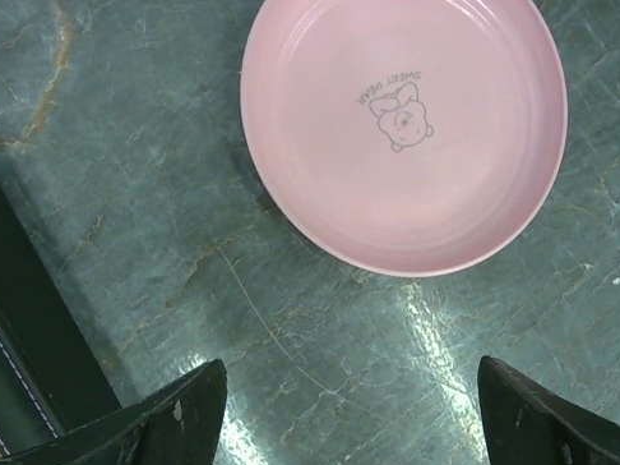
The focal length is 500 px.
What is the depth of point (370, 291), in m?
0.322
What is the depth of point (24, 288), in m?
0.246
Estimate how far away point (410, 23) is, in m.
0.308
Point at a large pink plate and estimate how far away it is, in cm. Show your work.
Pixel: (405, 120)
Endpoints: (248, 137), (564, 137)
Span in pixels = 564 - 248 = 316 px
Physical span ≈ 19.4 cm
Depth = focal length × physical span / span in pixels = 500 × 19.4 / 316 = 30.7 cm
